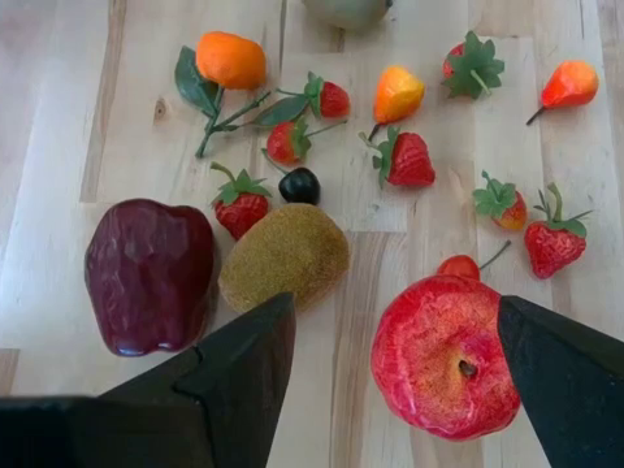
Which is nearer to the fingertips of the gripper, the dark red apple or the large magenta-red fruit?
large magenta-red fruit
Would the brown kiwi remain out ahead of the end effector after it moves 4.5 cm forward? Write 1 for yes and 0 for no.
1
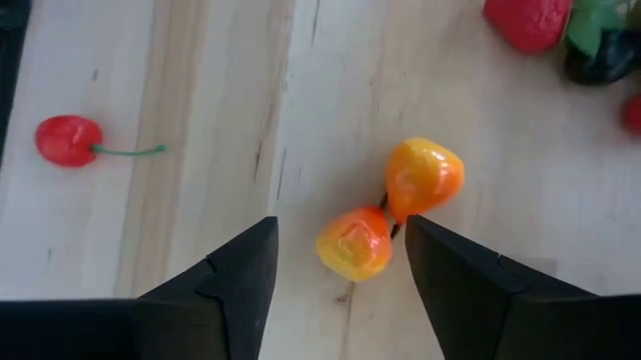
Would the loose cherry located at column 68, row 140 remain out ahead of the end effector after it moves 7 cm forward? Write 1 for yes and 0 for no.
0
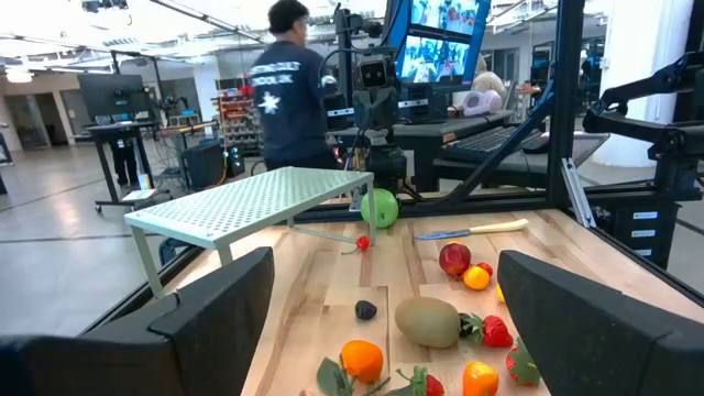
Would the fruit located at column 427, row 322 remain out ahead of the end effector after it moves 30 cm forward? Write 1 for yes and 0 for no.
0
